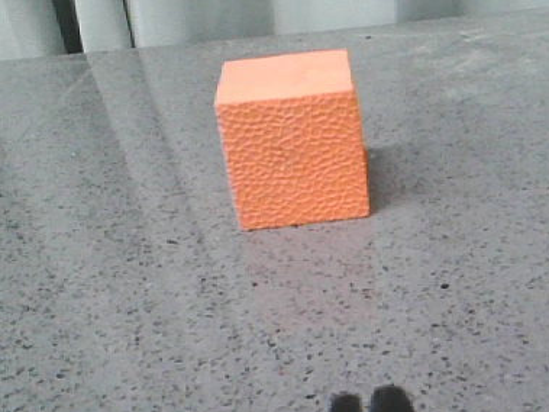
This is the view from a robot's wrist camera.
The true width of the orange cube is 2.3 inches.
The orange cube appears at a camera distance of 11.8 inches.
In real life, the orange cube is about 3.3 inches long.
